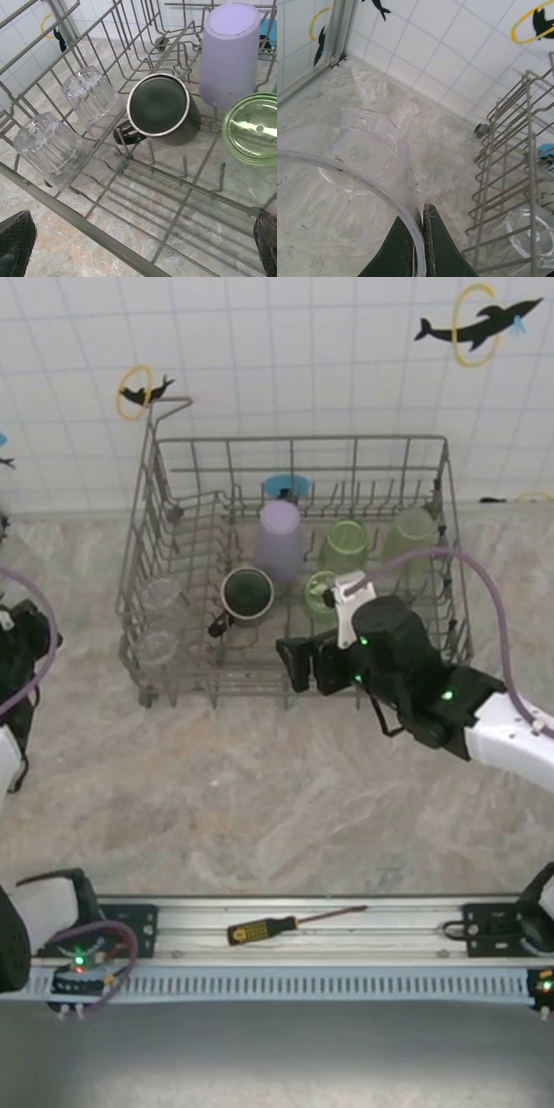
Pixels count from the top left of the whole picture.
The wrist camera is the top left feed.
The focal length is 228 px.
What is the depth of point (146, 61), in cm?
49.4
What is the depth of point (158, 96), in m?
0.277
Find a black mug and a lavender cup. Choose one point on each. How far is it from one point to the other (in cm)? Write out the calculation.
Black mug: pixel (158, 107), depth: about 27.4 cm
Lavender cup: pixel (230, 52), depth: about 25.8 cm
Difference in the image plane: about 10.1 cm
Depth difference = 27.4 - 25.8 = 1.6 cm
Distance = sqrt(difference in the image plane^2 + depth difference^2) = sqrt(10.1^2 + 1.6^2) = 10.2 cm
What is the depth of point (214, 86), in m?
0.307
